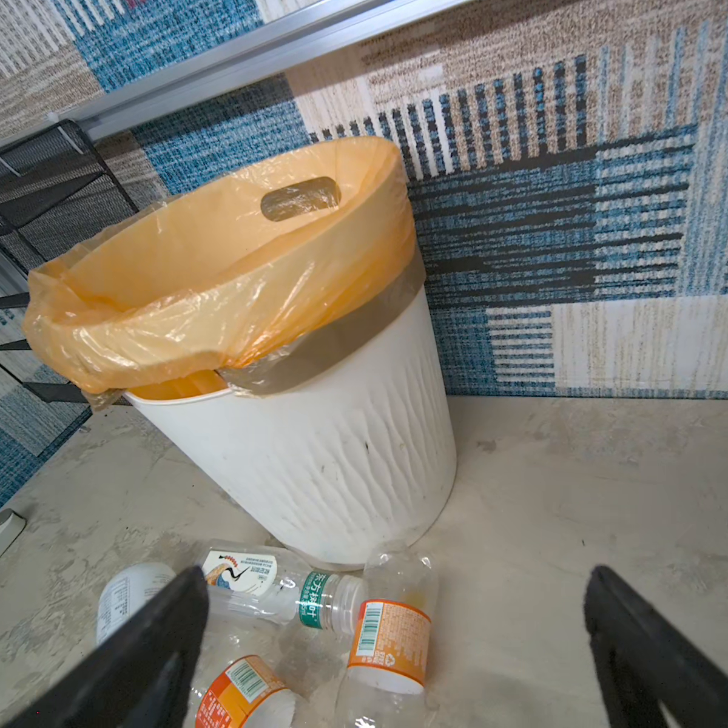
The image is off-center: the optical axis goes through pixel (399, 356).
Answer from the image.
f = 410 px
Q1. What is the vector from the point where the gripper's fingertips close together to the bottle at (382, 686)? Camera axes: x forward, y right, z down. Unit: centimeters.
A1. (18.8, -1.0, 16.0)

